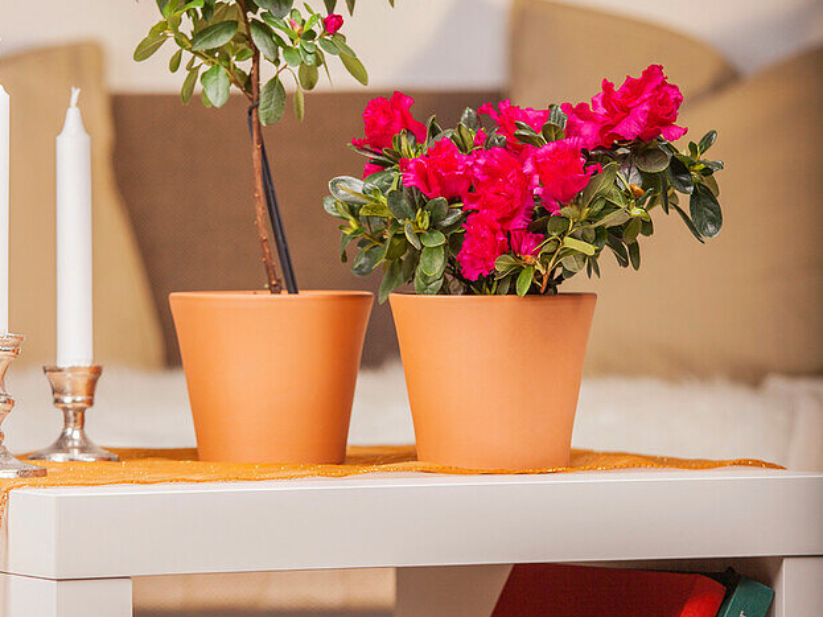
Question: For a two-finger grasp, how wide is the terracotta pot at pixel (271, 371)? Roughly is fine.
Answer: 0.1 meters

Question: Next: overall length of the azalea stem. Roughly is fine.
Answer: 0.2 meters

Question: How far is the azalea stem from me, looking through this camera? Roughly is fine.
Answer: 1.5 meters

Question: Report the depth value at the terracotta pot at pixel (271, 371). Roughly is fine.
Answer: 1.4 meters

